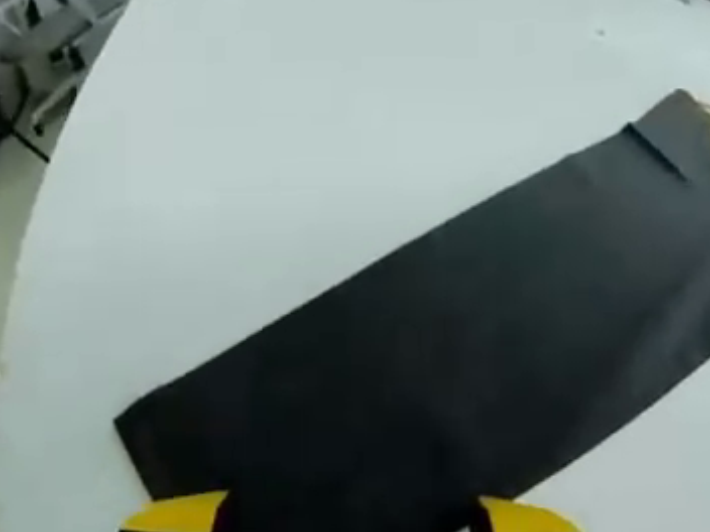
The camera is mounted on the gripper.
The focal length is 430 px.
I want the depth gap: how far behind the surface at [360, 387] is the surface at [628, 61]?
17.3 cm
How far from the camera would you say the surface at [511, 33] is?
31.7 cm
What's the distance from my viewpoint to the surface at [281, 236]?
18.4 cm
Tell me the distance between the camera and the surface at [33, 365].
14.6 cm
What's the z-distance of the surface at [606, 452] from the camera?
13.1 cm
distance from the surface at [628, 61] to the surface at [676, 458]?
36.2 cm
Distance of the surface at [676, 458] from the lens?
12.7 cm
